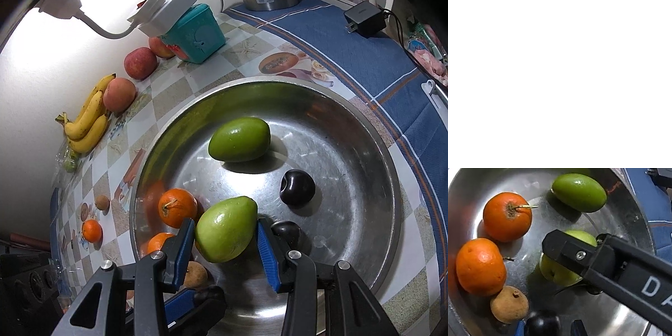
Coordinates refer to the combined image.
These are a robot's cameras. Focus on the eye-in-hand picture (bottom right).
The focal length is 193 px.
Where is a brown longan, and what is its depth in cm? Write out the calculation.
Position in the image: (510, 304)
Edges: (498, 320), (522, 292)
Size in pixels = √((522 − 498)² + (320 − 292)²) = 37 px
Real size ≈ 2.5 cm
Depth = focal length × real size / size in pixels = 193 × 2.5 / 37 = 13.0 cm
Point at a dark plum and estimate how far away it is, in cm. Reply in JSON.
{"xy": [543, 331], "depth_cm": 12.0}
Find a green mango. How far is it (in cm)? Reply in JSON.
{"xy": [579, 191], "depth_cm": 16.2}
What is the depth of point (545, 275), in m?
0.142
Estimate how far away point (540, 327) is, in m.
0.121
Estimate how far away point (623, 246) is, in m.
0.061
